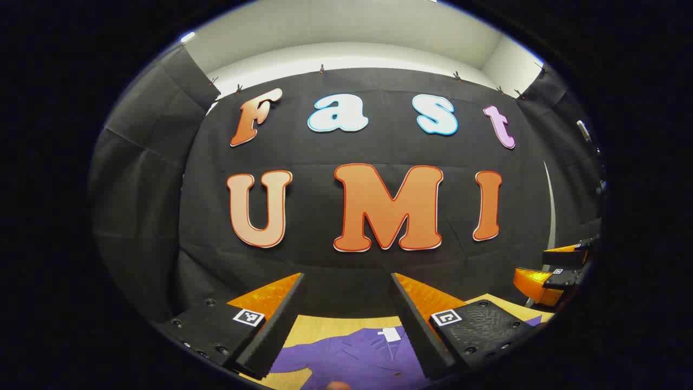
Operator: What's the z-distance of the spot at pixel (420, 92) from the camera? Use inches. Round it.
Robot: approx. 24 in
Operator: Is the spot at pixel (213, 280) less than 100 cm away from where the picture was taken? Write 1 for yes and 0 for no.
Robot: 1
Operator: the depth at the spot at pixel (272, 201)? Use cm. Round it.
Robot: approx. 58 cm
